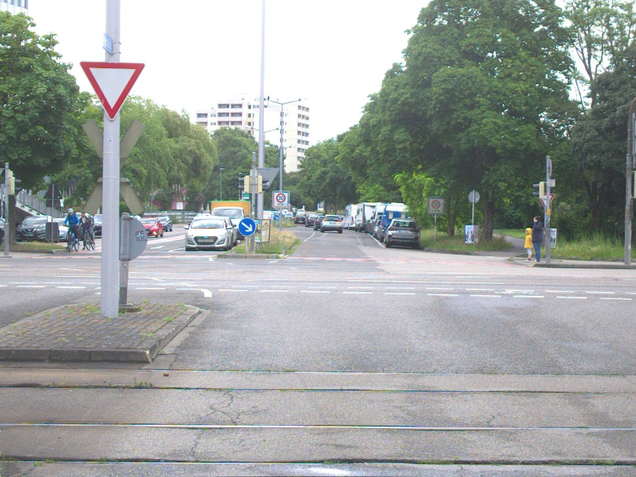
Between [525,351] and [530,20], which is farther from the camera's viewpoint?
[530,20]

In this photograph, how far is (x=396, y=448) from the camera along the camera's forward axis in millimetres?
9058

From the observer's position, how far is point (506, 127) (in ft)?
209

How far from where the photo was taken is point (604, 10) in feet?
210

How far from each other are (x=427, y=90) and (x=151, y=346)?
177 feet

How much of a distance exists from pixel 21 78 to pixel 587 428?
43.7 metres

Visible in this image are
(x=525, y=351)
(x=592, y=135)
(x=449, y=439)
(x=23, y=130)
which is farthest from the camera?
(x=592, y=135)

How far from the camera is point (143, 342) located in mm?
14406

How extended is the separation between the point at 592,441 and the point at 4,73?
43.8 m

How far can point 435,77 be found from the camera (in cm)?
6666

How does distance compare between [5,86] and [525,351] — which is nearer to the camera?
[525,351]

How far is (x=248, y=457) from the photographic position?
8.54 meters

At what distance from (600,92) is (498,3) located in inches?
258

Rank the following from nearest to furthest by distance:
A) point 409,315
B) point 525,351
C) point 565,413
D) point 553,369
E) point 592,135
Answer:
point 565,413
point 553,369
point 525,351
point 409,315
point 592,135

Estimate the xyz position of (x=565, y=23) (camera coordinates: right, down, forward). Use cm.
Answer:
(1202, -1039, 6640)

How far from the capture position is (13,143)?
5032cm

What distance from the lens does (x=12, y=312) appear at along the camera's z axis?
18.3m

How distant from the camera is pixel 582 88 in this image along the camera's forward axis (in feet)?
230

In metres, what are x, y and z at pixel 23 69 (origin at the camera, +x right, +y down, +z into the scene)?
(-11.27, -6.43, 52.02)

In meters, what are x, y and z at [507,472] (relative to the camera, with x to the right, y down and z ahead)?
(1.14, 1.40, 8.27)

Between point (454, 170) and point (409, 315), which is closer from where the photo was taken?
point (409, 315)

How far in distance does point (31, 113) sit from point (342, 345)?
3727cm

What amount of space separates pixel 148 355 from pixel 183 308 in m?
5.17
